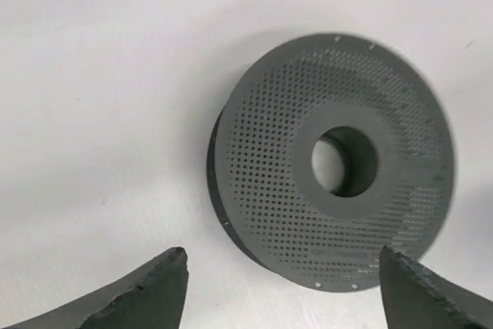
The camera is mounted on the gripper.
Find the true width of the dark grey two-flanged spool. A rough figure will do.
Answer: It's about 20 centimetres across.
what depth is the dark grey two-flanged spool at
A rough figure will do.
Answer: 32 centimetres.
